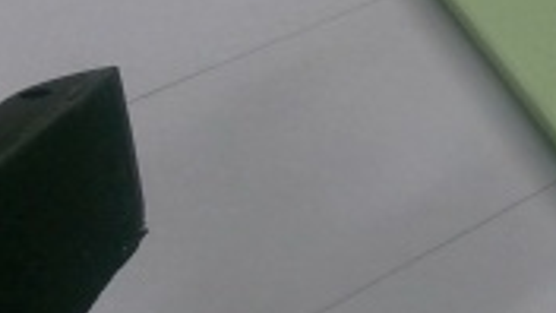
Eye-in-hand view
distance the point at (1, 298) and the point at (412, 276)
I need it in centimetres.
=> 14.8 cm
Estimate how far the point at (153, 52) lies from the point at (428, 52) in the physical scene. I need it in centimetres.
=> 9.6 cm
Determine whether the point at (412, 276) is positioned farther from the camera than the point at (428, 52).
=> no
